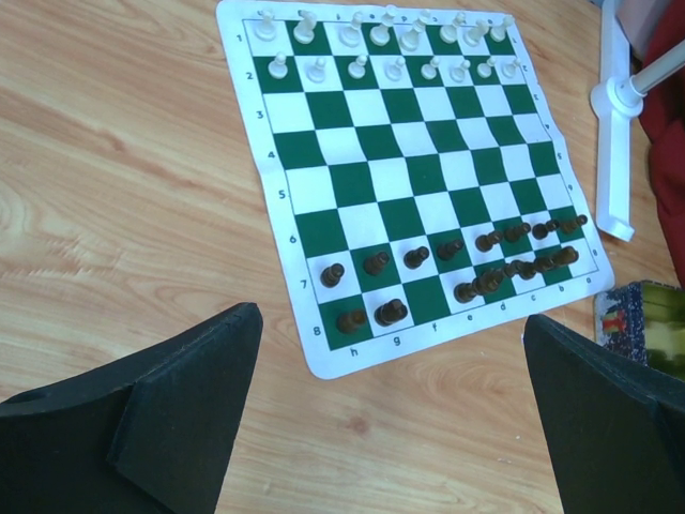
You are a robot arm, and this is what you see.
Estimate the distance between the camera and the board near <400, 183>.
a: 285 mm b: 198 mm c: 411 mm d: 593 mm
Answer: c
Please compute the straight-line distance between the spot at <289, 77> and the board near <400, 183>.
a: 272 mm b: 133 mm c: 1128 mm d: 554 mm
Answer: b
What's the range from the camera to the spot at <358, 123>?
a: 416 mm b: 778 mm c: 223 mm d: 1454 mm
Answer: a
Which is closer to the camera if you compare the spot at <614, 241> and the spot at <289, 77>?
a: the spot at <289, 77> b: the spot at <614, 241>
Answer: a
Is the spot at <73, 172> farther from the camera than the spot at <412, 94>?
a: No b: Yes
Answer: a
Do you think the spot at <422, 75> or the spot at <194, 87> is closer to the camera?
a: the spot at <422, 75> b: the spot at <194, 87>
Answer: b
